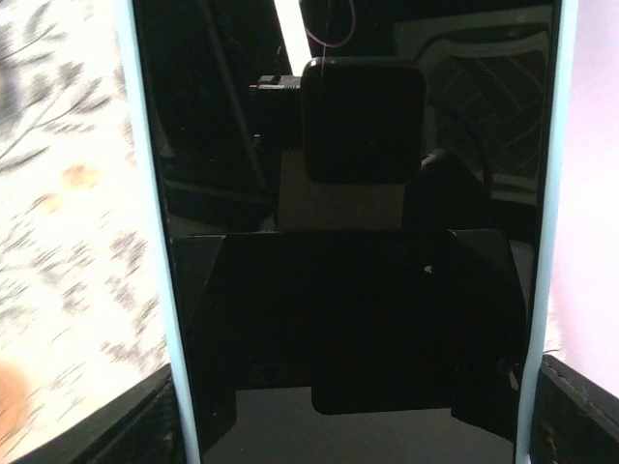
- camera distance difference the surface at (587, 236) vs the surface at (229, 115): 0.294 meters
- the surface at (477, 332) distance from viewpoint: 0.077 meters
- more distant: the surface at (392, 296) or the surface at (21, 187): the surface at (21, 187)
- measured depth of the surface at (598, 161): 0.354 meters
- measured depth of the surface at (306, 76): 0.074 meters
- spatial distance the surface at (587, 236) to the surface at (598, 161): 0.070 meters
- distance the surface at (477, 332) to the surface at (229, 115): 0.061 meters
